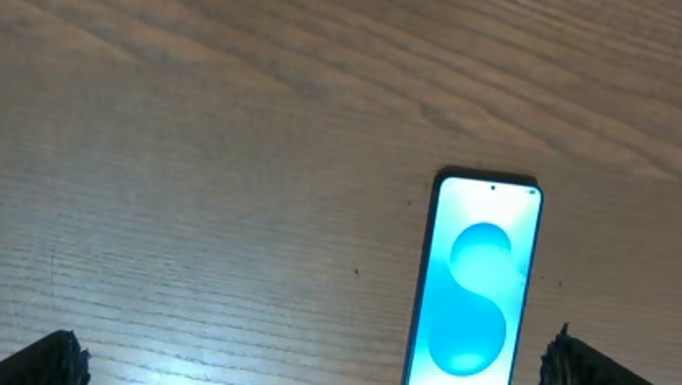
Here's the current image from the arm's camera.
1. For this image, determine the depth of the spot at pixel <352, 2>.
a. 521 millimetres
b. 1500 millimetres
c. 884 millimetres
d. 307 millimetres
d
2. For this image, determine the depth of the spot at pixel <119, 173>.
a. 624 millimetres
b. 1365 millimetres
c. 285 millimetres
c
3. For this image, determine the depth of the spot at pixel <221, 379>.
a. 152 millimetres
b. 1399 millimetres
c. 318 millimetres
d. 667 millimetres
c
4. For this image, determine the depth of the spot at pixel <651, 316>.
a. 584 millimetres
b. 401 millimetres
b
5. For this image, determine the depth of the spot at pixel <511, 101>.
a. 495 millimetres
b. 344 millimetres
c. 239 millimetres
b
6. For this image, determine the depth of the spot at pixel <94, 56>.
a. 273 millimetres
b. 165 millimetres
a
